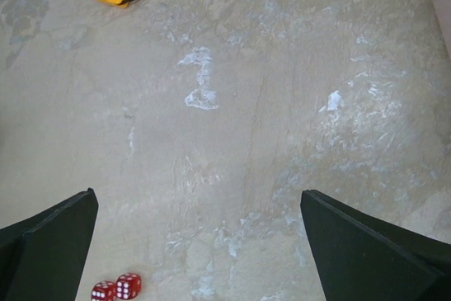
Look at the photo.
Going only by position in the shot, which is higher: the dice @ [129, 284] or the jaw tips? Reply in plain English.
The jaw tips are higher in the shot.

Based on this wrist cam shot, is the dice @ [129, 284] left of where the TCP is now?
Yep.

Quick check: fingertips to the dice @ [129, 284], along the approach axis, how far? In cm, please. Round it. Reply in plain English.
Something like 5 cm.

